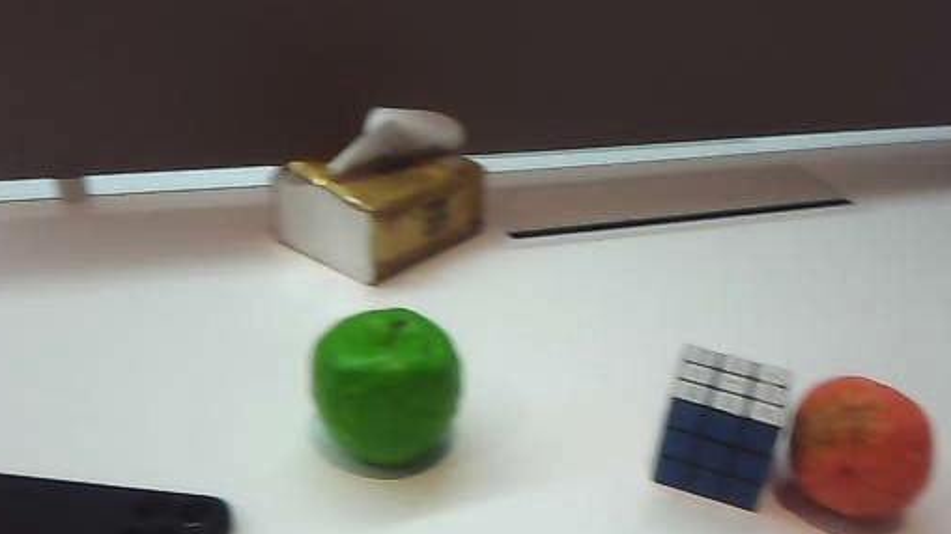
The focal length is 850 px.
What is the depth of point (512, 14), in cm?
70.9
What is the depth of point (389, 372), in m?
0.410
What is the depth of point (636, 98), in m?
0.808
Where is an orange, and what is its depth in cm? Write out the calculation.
Position in the image: (858, 435)
Edge pixels: (839, 513), (882, 383)
Apparent span = sqrt((882 - 839)^2 + (513 - 383)^2) = 137 px
Actual span ≈ 6.9 cm
Depth = focal length * actual span / apparent span = 850 * 6.9 / 137 = 42.8 cm
